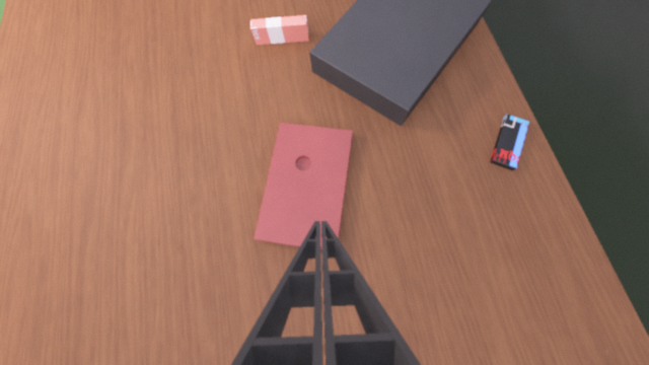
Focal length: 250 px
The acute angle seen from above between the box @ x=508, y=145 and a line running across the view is 65 deg.
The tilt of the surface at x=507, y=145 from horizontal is 0 deg.
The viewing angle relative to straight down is 16 deg.
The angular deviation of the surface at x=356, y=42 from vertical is 90 deg.
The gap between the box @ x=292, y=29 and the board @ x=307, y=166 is 111 mm.
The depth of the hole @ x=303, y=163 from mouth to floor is 5 mm.
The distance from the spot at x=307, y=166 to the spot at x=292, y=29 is 162 mm.
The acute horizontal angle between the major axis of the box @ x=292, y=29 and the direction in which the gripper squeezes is 1 deg.
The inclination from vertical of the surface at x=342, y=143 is 90 deg.
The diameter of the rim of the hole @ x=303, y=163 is 16 mm.
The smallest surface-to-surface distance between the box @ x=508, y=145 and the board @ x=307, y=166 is 137 mm.
